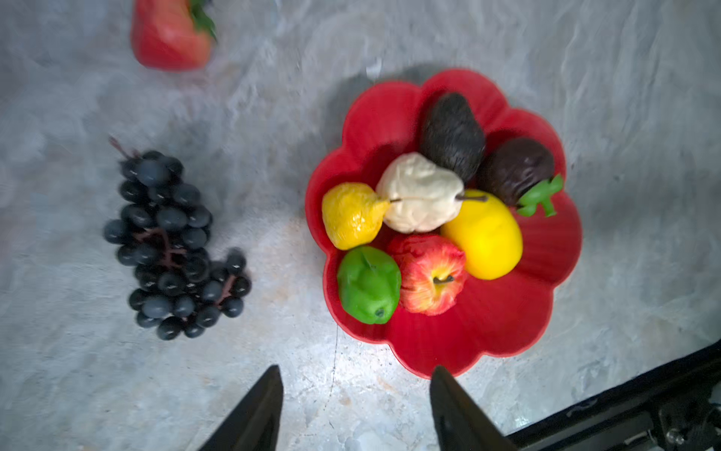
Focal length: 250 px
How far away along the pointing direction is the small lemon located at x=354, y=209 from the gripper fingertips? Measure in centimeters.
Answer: 12.0cm
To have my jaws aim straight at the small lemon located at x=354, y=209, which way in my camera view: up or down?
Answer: up
